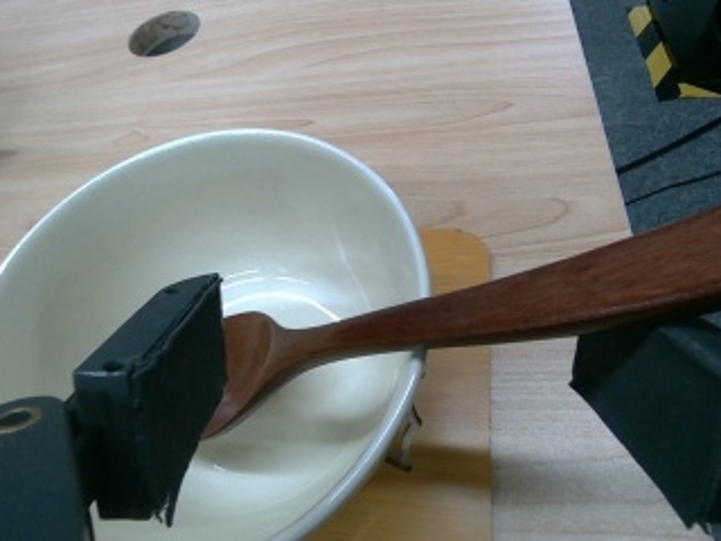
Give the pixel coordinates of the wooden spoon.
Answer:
[512,305]

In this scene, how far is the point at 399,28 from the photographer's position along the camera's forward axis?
27.8 cm

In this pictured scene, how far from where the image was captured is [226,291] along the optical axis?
18.0 cm

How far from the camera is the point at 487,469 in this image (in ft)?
0.489

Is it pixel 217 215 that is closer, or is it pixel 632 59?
pixel 217 215

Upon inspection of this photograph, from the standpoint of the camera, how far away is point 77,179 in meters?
0.255

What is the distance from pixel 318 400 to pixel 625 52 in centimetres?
122.3

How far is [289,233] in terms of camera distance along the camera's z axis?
0.168 metres

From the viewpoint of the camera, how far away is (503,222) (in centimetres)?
19.8

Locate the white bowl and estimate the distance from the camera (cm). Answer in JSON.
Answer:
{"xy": [107, 226], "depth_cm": 15.2}

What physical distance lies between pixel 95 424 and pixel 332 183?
0.312 feet

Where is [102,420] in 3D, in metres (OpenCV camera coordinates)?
(-0.035, 0.020, 0.065)

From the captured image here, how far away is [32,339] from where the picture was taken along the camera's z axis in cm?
13.7

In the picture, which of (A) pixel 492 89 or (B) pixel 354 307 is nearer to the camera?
(B) pixel 354 307

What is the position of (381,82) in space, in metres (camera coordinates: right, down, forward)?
(0.011, -0.099, 0.256)

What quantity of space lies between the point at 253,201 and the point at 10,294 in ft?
0.243

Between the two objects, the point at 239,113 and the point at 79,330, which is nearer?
the point at 79,330

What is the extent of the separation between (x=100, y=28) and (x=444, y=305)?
361mm

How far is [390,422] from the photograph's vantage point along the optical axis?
96mm
